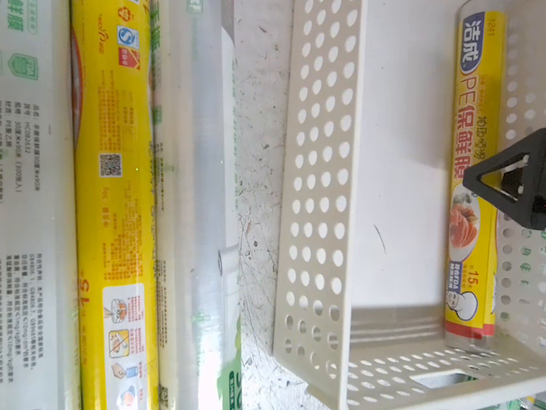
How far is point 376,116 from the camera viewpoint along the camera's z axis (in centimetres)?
33.8

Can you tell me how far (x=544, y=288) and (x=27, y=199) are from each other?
395 millimetres

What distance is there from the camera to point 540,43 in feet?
1.223

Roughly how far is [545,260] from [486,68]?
0.552ft

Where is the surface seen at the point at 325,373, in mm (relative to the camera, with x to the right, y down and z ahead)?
(29, 89, 216)

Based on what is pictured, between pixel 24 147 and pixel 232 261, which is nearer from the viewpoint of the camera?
pixel 24 147

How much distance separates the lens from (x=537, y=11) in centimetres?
37.8

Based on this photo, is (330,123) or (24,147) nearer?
(24,147)

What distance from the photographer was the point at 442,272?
0.383 meters

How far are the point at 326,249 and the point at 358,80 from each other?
3.61 inches

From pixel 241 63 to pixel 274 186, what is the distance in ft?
0.274

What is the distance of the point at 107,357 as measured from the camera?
0.581ft

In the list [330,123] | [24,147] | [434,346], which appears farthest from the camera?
[434,346]

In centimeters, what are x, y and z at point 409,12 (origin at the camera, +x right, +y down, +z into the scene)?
(12.2, -16.4, 36.3)

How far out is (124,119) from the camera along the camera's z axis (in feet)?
0.606

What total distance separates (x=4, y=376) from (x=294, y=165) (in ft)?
0.651

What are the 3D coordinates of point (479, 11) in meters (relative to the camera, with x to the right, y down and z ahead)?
(0.193, -0.170, 0.382)

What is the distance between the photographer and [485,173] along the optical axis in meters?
0.330

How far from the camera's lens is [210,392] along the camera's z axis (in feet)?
0.646

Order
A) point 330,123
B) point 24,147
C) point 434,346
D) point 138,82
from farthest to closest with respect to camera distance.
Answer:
1. point 434,346
2. point 330,123
3. point 138,82
4. point 24,147

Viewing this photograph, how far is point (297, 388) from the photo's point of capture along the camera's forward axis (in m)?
0.286

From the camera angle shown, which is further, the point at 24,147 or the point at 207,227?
the point at 207,227
